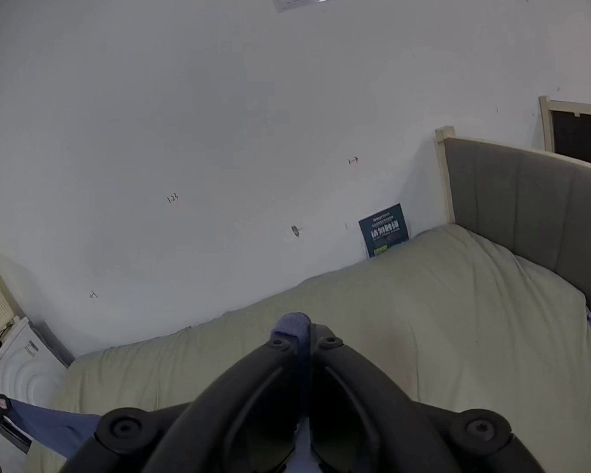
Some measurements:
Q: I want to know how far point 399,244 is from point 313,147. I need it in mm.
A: Approximately 490 millimeters
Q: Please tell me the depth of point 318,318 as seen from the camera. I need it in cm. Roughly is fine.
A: Approximately 72 centimeters
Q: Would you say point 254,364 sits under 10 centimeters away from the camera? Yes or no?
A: Yes
